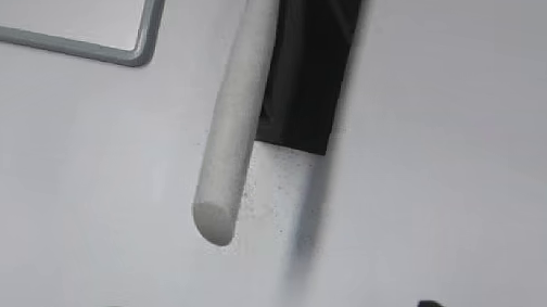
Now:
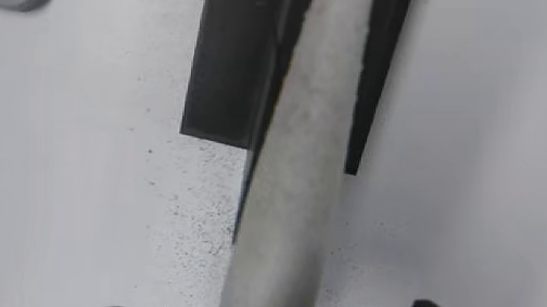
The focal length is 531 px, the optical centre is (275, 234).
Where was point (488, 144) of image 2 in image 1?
[409, 135]
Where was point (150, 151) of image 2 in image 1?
[199, 145]
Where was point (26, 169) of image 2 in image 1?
[126, 159]
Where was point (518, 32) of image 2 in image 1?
[416, 69]
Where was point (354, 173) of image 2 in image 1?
[325, 154]
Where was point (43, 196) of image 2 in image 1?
[133, 175]
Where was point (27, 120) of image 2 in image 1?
[131, 130]
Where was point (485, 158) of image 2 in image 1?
[408, 144]
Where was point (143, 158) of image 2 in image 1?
[195, 150]
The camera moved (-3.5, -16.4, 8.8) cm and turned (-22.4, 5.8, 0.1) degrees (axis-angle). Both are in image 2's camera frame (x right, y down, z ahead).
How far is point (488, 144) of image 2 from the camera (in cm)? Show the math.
Match in image 1: (409, 135)
Lens distortion: small
With the camera's turn undone = (409, 135) rotated by (22.4, -5.8, -0.1) degrees = (370, -105)
Disparity in y = -105 - 144 = -249 px
Pixels from centre = -105 - 234 = -339 px
Depth = (focal length * move down - pixels from centre * move ahead) / disparity = (531 * (-16.4) - (-339) * 8.8) / (-249) = (-8708.4 - (-2983.2)) / (-249) = -5725.2 / (-249) = 23.0 cm
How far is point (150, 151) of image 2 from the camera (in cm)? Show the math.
Match in image 1: (199, 145)
Lens distortion: small
With the camera's turn undone = (199, 145) rotated by (22.4, -5.8, -0.1) degrees = (125, -102)
Disparity in y = -102 - 151 = -253 px
Pixels from centre = -102 - 234 = -336 px
Depth = (focal length * move down - pixels from centre * move ahead) / disparity = (531 * (-16.4) - (-336) * 8.8) / (-253) = (-8708.4 - (-2956.8)) / (-253) = -5751.6 / (-253) = 22.7 cm
